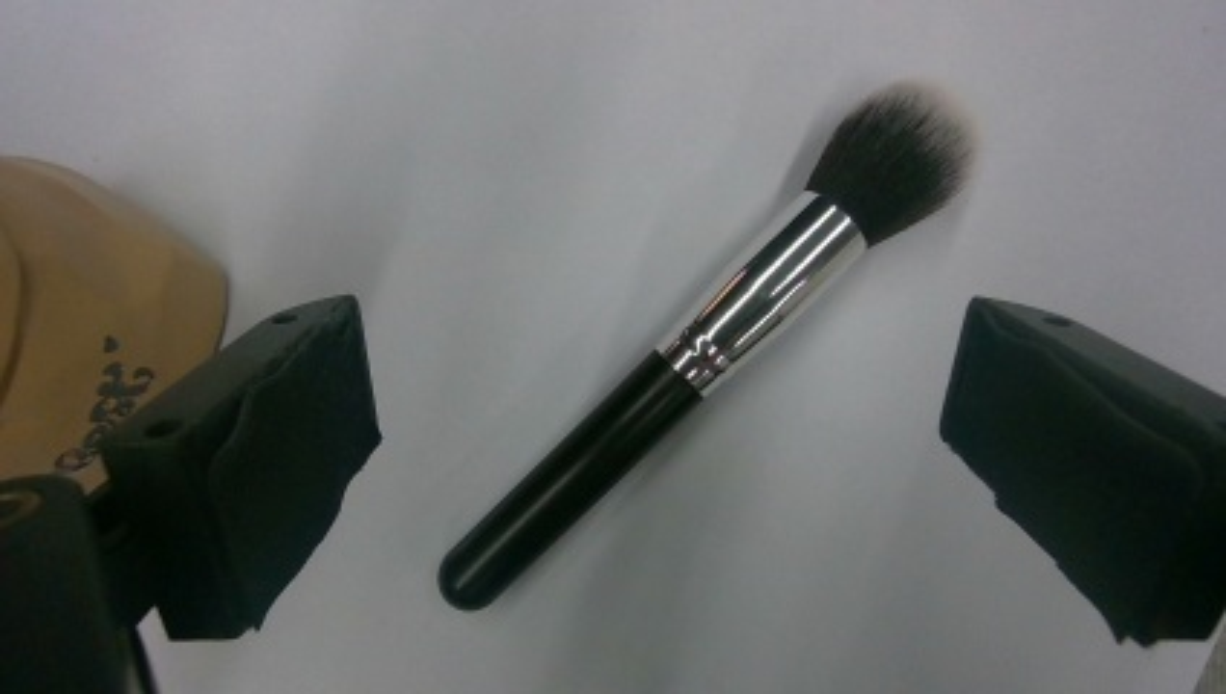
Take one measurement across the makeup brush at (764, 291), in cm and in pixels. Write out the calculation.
Actual size ≈ 15.7 cm
Opposite edges: (453, 603), (950, 106)
Apparent size = √((950 − 453)² + (603 − 106)²) = 703 px
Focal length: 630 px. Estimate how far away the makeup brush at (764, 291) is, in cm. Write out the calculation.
Distance = focal length × actual size ÷ apparent size = 630 × 15.7 ÷ 703 = 14.1 cm
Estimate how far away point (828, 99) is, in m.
0.156
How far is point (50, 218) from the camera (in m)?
0.118
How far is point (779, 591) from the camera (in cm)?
15.9
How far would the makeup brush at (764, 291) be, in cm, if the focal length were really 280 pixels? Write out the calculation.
Distance = focal length × actual size ÷ apparent size = 280 × 15.7 ÷ 703 = 6.3 cm
